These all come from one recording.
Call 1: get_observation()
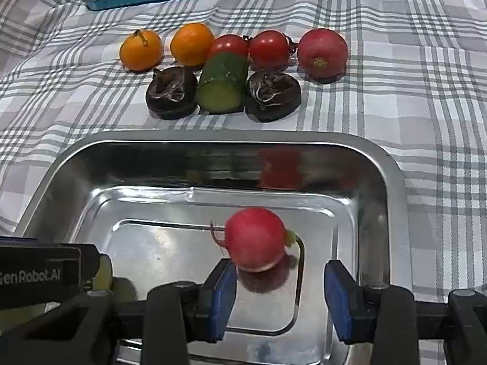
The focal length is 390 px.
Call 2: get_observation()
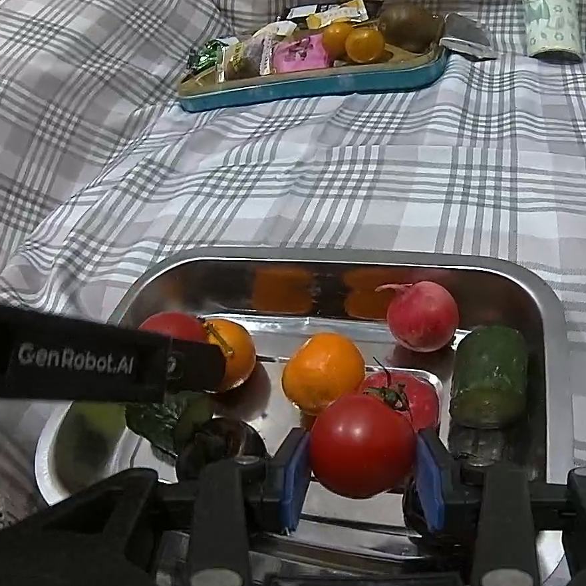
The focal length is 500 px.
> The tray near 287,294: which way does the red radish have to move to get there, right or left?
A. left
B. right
A
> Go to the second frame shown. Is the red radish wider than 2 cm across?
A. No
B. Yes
B
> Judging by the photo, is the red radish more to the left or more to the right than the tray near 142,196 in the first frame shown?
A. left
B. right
B
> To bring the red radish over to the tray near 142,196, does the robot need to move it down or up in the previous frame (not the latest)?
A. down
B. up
A
